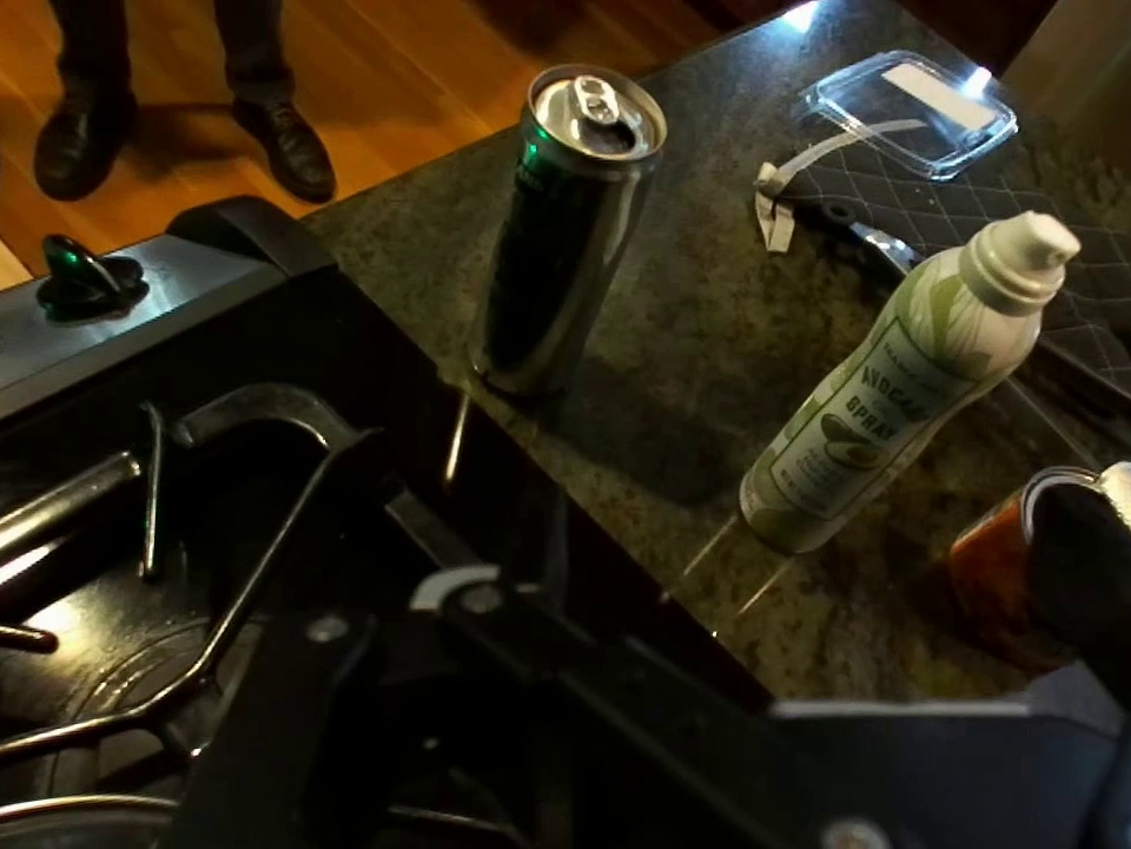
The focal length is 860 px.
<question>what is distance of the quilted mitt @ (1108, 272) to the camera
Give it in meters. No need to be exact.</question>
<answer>0.62 m</answer>
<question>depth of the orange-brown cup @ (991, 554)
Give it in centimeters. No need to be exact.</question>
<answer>44 cm</answer>
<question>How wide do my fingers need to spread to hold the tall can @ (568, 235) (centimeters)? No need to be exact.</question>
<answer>5 cm</answer>
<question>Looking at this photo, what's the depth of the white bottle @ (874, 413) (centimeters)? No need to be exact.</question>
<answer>35 cm</answer>
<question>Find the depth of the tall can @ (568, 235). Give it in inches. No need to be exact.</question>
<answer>14 in</answer>
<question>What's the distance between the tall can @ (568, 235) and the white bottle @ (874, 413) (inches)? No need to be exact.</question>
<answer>6 in</answer>
